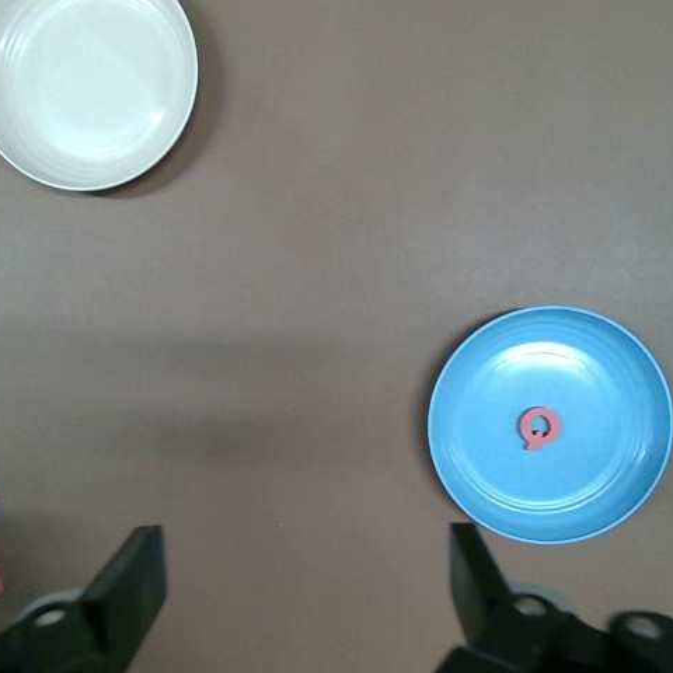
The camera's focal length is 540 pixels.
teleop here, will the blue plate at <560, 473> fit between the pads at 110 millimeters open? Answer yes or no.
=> No
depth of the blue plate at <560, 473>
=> ~0.459 meters
